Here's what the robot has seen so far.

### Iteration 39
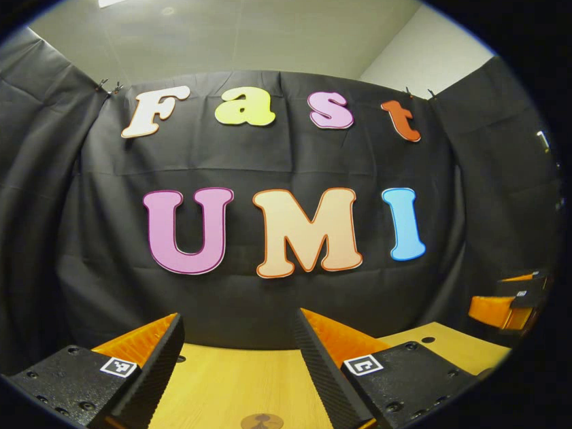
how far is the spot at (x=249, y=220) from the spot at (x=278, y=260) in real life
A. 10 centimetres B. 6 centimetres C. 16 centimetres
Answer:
C
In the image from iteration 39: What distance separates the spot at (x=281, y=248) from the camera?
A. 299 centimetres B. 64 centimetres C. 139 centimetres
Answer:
B

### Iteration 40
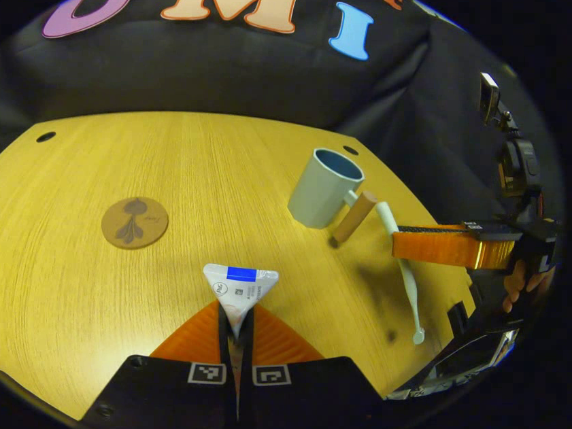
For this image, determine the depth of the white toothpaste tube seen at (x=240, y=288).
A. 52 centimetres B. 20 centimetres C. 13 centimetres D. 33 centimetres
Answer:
C

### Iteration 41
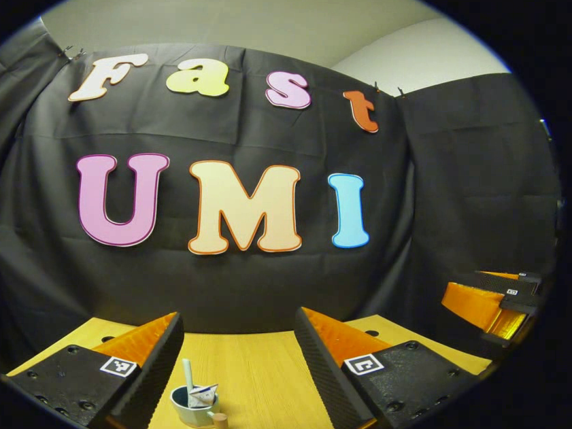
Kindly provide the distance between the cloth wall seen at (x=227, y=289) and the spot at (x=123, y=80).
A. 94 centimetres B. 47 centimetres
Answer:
A
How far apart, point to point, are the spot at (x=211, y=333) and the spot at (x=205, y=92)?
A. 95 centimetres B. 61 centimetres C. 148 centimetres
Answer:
A
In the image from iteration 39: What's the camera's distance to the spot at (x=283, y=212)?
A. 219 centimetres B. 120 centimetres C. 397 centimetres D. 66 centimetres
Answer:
D
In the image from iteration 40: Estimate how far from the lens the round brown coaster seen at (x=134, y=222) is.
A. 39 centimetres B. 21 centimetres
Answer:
B
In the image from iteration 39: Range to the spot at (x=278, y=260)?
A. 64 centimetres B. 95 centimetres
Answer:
A
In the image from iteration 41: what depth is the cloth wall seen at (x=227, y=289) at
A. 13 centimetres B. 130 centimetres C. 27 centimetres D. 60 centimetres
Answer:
D
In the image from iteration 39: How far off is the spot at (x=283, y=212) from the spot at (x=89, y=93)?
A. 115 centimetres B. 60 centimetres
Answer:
A
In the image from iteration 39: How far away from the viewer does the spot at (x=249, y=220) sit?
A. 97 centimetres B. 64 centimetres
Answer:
B
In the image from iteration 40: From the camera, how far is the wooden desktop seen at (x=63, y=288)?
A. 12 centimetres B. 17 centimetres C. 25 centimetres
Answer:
A
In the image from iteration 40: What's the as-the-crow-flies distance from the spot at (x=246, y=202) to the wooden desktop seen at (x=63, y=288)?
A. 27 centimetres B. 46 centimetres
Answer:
A
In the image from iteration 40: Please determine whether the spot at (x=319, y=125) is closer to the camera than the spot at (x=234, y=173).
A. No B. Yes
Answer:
A
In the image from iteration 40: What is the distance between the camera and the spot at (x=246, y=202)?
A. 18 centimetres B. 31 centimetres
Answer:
B
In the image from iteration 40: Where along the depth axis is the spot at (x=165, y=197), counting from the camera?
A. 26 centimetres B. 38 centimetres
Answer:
A
